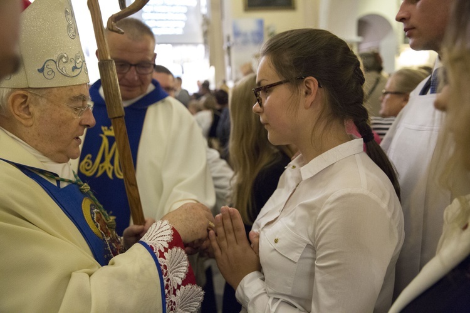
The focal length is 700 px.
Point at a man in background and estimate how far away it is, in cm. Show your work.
Pixel: (147, 134)
Edge pixels: (123, 20), (160, 217)
Apparent span = sqrt((160 - 123)^2 + (217 - 20)^2) = 200 px
Physical span ≈ 50.0 cm
Distance from the camera = focal length * physical span / apparent span = 700 * 50.0 / 200 = 175.0 cm
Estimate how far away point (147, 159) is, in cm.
174.0
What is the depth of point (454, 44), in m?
1.01
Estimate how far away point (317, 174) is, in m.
1.29
